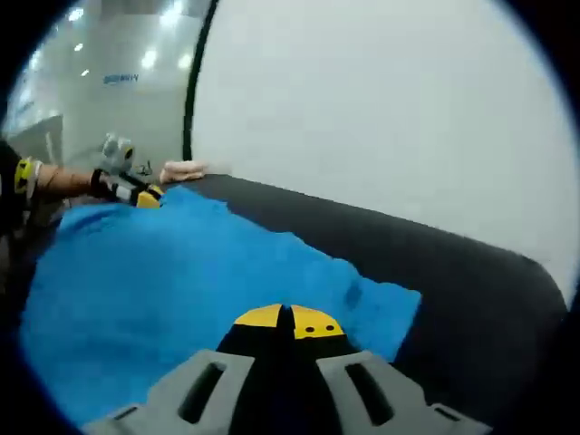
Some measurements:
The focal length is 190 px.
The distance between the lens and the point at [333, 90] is 0.345 m.
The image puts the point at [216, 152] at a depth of 0.718 m.
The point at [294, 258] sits 0.182 m from the camera.
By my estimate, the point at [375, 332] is 0.100 m from the camera.
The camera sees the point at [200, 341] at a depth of 0.091 m.
